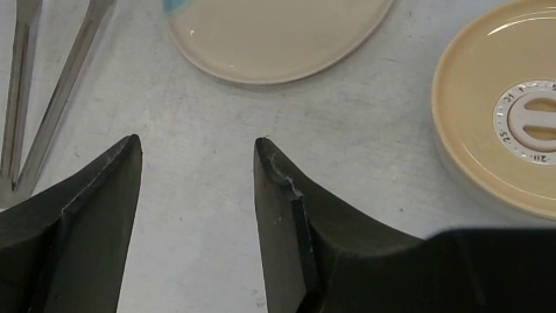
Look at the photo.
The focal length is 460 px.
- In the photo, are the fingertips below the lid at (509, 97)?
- Yes.
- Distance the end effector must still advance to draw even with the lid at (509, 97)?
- Roughly 2.5 inches.
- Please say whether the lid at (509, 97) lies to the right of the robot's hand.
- Yes.
